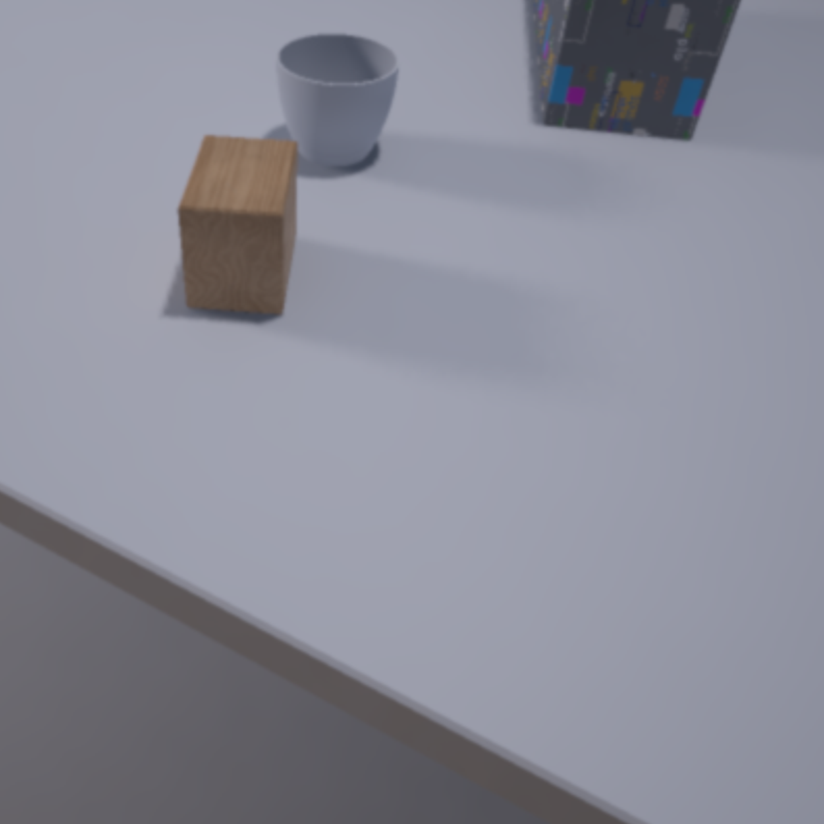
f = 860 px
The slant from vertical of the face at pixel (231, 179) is 90°.
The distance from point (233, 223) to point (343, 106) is 5.4 inches.
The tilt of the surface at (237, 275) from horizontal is 90°.
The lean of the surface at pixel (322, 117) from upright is 9°.
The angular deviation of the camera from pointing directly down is 44°.
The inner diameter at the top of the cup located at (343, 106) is 2.7 inches.
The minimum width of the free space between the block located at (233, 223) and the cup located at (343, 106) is 2.5 inches.
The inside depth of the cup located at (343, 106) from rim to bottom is 2.2 inches.
